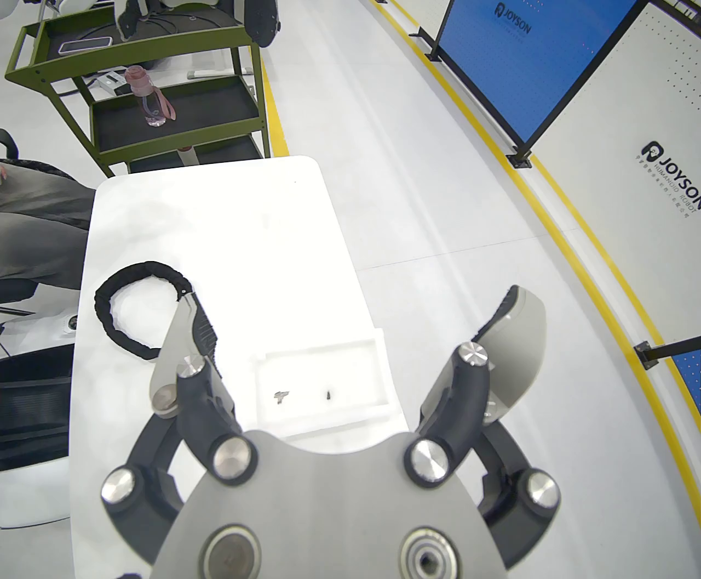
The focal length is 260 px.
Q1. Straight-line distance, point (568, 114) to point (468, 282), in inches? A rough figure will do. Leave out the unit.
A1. 52

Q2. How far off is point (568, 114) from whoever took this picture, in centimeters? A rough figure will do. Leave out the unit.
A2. 151

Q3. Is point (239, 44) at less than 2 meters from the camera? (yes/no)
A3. Yes

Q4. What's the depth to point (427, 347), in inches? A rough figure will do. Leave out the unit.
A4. 47

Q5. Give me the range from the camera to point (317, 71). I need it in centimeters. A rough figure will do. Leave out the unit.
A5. 205

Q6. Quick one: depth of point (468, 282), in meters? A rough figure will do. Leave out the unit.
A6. 1.38

